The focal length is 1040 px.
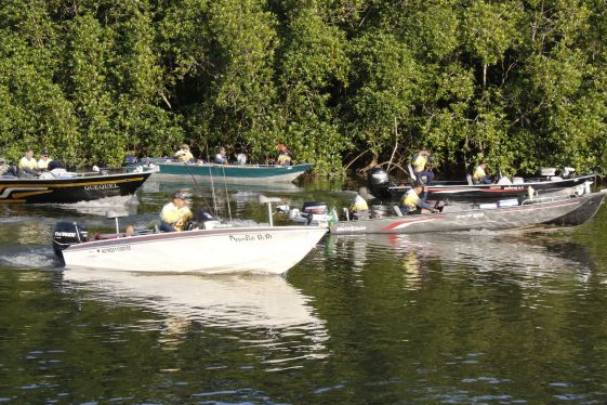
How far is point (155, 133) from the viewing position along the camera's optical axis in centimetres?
5665

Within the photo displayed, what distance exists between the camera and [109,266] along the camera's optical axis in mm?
24889

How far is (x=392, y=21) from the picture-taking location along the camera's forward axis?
5734cm

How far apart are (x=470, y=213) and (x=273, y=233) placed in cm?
1044

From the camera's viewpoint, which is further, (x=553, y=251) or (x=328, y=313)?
(x=553, y=251)

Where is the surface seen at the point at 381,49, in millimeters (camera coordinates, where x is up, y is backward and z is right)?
(7957, -54569, 4043)

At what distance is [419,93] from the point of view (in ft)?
181

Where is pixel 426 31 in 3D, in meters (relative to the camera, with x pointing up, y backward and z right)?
(8.86, -54.69, 6.41)

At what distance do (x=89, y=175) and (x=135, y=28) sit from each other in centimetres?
1937

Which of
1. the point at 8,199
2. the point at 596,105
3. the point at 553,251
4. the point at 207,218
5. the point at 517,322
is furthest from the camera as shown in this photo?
the point at 596,105

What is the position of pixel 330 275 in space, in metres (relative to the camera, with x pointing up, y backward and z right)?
(-1.78, -25.47, 0.66)

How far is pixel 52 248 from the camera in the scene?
27.7m

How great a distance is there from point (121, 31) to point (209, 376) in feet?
148

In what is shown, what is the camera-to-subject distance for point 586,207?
111ft

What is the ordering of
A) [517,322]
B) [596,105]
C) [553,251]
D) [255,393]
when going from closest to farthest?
[255,393] → [517,322] → [553,251] → [596,105]

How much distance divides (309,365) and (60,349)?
4272 mm

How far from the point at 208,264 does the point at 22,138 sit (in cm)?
3448

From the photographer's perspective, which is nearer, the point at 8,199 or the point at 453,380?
the point at 453,380

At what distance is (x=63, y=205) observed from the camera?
39125 millimetres

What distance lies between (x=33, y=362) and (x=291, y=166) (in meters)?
34.4

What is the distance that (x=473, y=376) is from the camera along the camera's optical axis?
53.9ft

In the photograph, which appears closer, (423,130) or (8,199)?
(8,199)

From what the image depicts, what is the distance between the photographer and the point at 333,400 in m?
15.1
